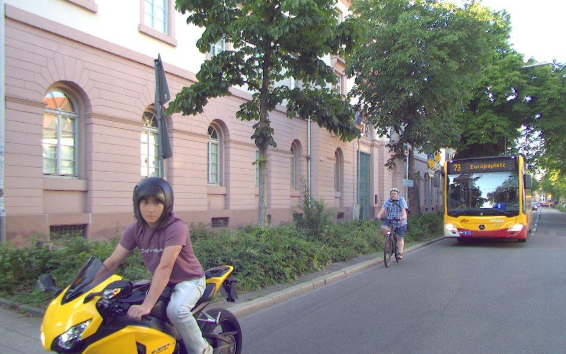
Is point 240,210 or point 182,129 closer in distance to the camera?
point 182,129

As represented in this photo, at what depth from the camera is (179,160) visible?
14697 millimetres

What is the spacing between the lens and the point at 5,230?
9.61m

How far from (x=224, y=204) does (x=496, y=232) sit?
31.9 feet

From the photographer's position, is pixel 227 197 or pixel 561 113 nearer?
pixel 227 197

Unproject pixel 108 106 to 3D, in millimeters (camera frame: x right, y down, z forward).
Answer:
(-4946, -1927, 12366)

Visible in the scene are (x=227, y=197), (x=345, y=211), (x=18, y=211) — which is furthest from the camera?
(x=345, y=211)

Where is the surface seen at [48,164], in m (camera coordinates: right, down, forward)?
(-6.13, -0.30, 11.29)

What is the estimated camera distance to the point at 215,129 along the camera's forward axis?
1723 cm

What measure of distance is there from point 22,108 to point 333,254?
8088 millimetres

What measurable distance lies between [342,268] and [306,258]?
0.80 m

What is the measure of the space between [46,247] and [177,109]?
3.30m

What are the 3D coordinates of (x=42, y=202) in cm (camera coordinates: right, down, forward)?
(-595, 60, 1067)

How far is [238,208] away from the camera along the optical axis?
17284mm

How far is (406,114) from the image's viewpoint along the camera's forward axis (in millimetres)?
17836

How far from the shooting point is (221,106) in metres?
16.7

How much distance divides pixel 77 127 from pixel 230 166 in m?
6.40

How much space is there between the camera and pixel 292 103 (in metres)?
10.2

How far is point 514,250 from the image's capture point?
13.0 m

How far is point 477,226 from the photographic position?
571 inches

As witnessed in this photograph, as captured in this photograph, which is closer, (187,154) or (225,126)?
(187,154)

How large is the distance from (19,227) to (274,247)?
629 centimetres

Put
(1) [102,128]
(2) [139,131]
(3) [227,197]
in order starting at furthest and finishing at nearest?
(3) [227,197] > (2) [139,131] > (1) [102,128]
